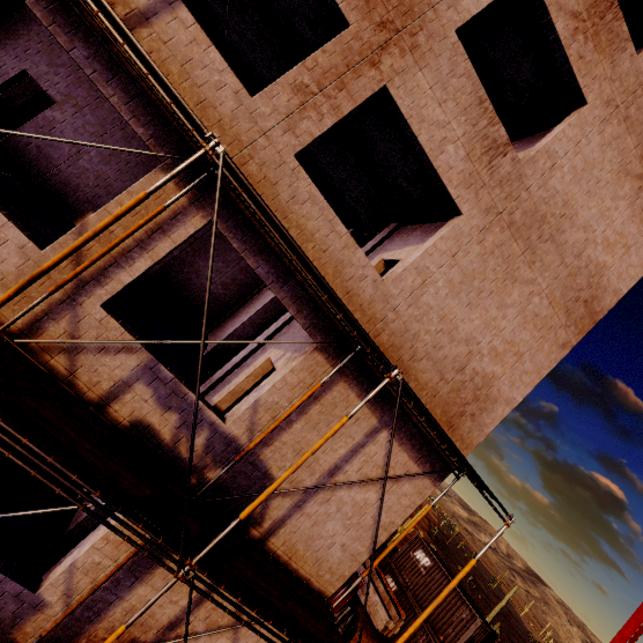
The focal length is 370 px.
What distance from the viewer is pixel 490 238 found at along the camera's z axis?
770 centimetres

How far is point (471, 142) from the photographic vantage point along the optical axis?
7163 mm

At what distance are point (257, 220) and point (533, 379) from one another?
738 cm

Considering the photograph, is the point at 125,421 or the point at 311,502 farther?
the point at 311,502

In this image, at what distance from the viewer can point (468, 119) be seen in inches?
278

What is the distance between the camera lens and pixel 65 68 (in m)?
11.7

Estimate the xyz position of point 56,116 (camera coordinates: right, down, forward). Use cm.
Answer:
(-838, -652, 1184)

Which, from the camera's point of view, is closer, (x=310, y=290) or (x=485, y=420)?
(x=310, y=290)

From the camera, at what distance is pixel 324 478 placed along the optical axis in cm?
768

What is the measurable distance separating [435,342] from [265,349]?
474 centimetres

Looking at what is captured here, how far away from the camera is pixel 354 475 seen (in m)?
7.87

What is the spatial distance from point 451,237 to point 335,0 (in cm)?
467

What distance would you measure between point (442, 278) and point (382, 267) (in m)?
2.72

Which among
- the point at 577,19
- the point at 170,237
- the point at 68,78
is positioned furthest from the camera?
the point at 68,78

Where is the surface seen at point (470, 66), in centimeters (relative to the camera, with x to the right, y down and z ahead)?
(291, -498, 686)

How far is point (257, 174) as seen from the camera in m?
6.23

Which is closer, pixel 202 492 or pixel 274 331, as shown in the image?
pixel 202 492

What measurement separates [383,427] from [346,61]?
23.0ft

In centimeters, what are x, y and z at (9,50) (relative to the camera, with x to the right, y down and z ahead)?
(-936, -819, 1124)

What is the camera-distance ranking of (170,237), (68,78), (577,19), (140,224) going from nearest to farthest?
(140,224)
(170,237)
(577,19)
(68,78)

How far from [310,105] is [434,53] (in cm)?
268

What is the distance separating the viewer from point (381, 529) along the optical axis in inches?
327

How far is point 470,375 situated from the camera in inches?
323
